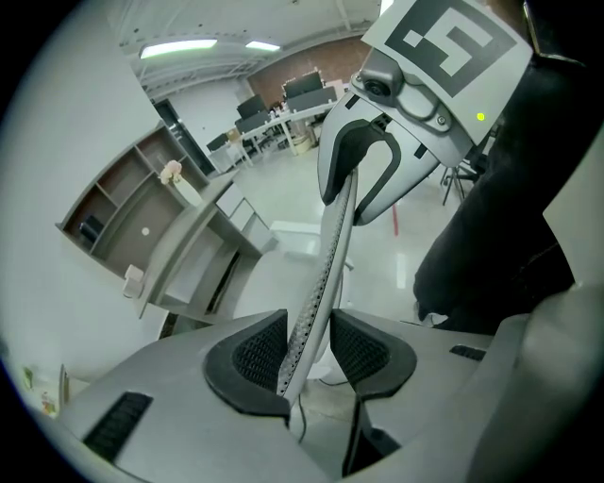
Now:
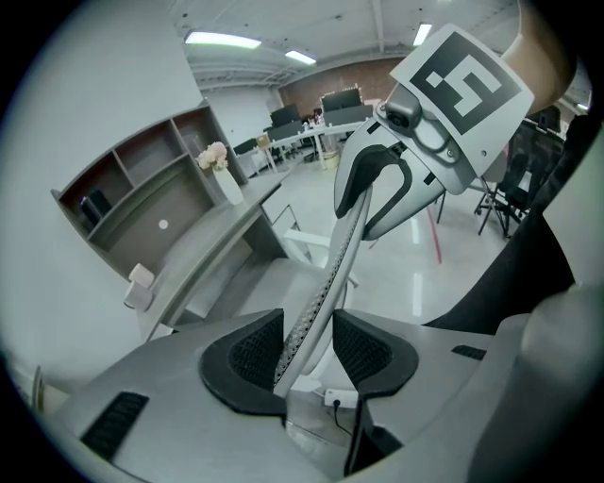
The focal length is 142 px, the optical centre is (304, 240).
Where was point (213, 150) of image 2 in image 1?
[169, 168]
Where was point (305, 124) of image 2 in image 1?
[271, 113]
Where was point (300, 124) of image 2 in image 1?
[266, 114]
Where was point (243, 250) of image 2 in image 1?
[214, 242]
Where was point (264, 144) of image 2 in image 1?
[235, 138]
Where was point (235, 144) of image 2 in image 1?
[207, 142]
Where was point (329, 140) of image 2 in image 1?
[297, 125]
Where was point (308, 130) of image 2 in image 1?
[274, 119]
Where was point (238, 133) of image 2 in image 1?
[209, 129]
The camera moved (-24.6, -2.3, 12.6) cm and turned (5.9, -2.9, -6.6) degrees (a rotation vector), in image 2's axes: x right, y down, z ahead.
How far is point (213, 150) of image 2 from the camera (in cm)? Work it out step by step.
In image 1: (169, 168)
Lens distortion: too large to triangulate
Estimated depth: about 44.4 cm
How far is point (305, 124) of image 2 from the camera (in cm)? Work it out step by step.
In image 1: (271, 113)
Lens distortion: too large to triangulate
Estimated depth: about 215.6 cm
